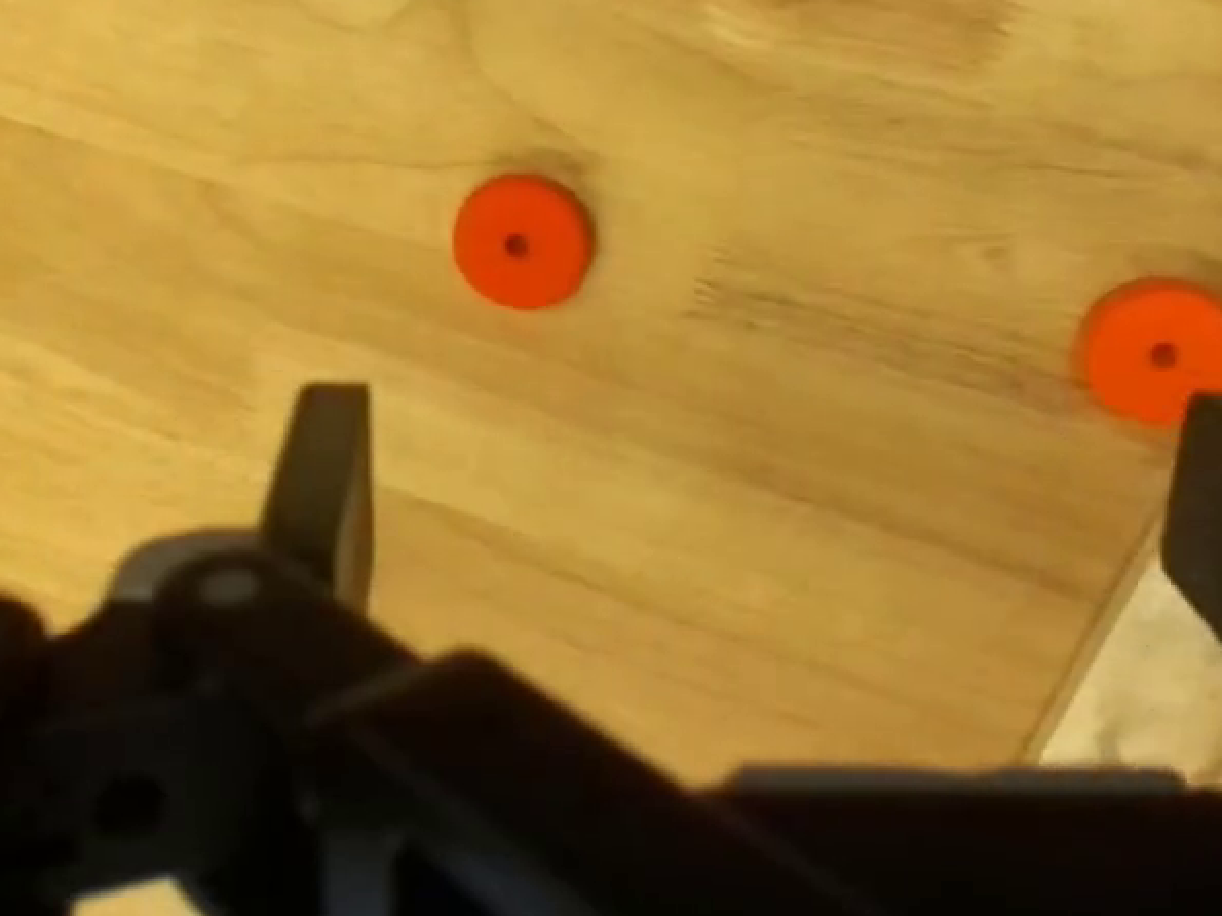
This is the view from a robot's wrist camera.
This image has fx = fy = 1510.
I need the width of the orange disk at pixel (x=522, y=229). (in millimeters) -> Around 37 mm across.
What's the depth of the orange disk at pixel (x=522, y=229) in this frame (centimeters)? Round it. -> About 39 cm from the camera.
